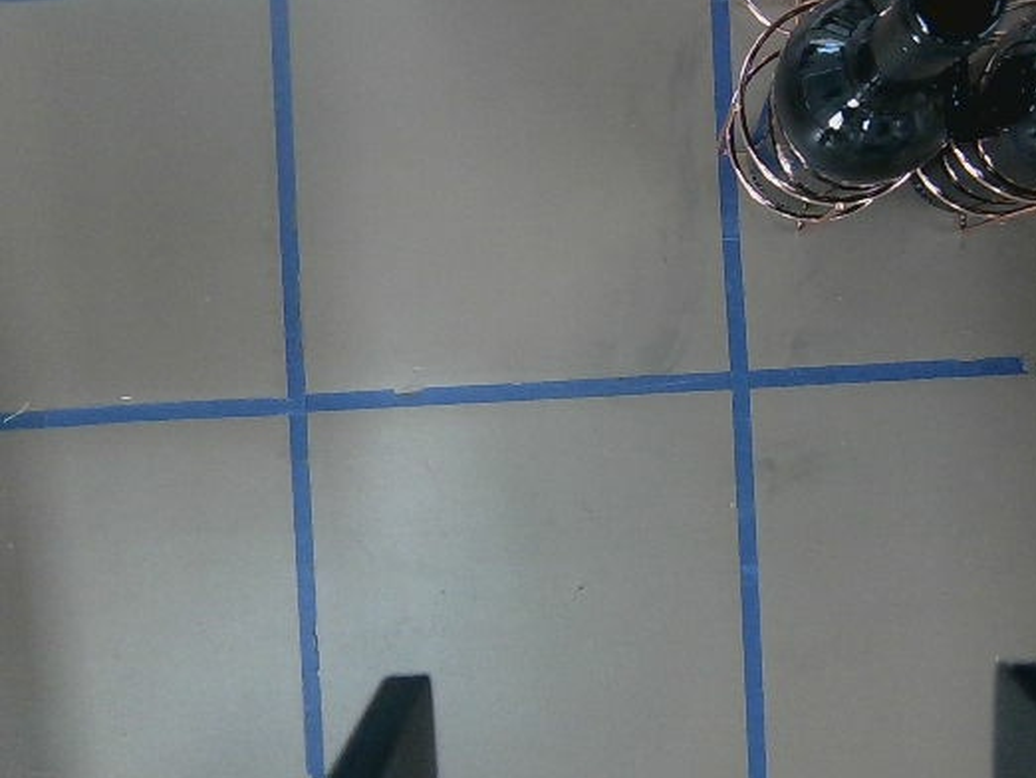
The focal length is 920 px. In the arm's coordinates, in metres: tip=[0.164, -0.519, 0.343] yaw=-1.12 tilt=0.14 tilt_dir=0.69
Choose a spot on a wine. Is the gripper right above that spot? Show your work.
Wine: at (858, 108)
Spot straight below the gripper: (686, 484)
Gap right in the image ≈ 0.060 m
Gap up in the image ≈ 0.149 m
Image right, in the arm's axes = (cos(yaw), sin(yaw)) = (cos(-1.12), sin(-1.12)) = (0.436, -0.900)
Image up, in the arm's axes = (-sin(yaw), cos(yaw)) = (0.900, 0.436)
Move = gap right * image right + gap up * image up = 0.060 * (0.436, -0.900) + 0.149 * (0.900, 0.436) = (0.160, 0.011) m
Goal = tip + move = (0.164, -0.519) + (0.160, 0.011) = (0.324, -0.508) m
Distance to move = sqrt(0.160^2 + 0.011^2) = 0.160 m
Lined up (within 0.02 m)? 0.160 >= 0.02, so no
